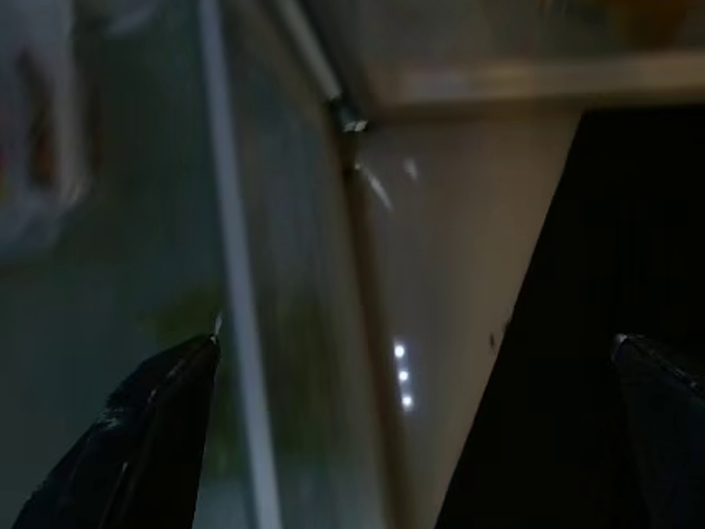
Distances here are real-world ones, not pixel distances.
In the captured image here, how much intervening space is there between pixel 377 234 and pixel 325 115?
126 mm

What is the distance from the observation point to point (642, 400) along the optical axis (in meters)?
0.100

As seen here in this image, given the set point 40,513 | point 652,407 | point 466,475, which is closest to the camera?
point 40,513

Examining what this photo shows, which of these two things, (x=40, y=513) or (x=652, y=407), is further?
(x=652, y=407)

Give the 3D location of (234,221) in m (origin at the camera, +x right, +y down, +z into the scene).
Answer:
(-0.065, -0.023, 0.370)

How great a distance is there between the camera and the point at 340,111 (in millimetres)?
623

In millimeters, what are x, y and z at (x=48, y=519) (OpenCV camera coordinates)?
(-32, 27, 69)

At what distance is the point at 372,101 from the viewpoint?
1.972 feet

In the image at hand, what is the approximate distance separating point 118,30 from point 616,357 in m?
0.375

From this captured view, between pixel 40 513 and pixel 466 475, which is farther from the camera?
pixel 466 475

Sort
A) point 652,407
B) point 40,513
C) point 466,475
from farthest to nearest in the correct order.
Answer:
1. point 466,475
2. point 652,407
3. point 40,513

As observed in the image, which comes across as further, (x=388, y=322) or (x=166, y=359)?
(x=388, y=322)

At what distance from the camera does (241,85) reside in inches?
15.85

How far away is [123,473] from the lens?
0.075 meters

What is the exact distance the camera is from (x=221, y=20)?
1.268ft

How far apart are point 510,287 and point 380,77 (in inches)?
8.88

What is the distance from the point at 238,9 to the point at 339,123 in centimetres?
25.9

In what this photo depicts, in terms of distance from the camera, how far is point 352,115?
24.77 inches

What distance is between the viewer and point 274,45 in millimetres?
445

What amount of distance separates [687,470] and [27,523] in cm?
7.9

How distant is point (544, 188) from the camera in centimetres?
62.0

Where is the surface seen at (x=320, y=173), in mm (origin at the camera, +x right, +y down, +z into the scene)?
(-27, -79, 589)
